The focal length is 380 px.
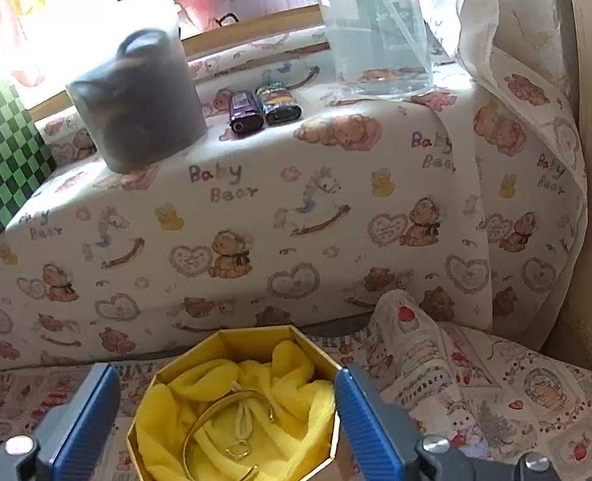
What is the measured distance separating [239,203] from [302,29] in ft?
0.58

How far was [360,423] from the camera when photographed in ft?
0.31

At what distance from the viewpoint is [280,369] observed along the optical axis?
8.54 inches

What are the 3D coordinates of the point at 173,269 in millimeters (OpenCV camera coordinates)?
(-82, 19, 243)

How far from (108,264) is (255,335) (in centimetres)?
11.2

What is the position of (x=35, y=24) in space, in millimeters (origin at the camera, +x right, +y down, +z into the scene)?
(-450, -418, 487)

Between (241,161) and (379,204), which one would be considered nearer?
(241,161)

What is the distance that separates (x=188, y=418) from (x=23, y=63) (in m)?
0.68

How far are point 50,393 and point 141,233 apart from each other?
0.18 metres

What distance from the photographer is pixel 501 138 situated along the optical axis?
0.21 meters

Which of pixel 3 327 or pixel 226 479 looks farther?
pixel 3 327

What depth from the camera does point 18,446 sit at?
5.6 cm

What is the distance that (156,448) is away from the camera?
6.70 inches

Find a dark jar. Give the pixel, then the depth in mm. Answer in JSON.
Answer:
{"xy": [138, 102], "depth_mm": 202}

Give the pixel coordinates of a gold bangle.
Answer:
(198,441)

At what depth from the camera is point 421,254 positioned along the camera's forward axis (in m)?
0.26

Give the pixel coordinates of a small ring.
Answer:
(238, 450)

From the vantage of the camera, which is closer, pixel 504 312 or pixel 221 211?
pixel 221 211

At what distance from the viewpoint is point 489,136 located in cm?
21.4

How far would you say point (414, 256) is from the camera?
0.26 meters

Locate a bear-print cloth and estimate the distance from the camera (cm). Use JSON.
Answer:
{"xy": [231, 225], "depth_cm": 23.0}
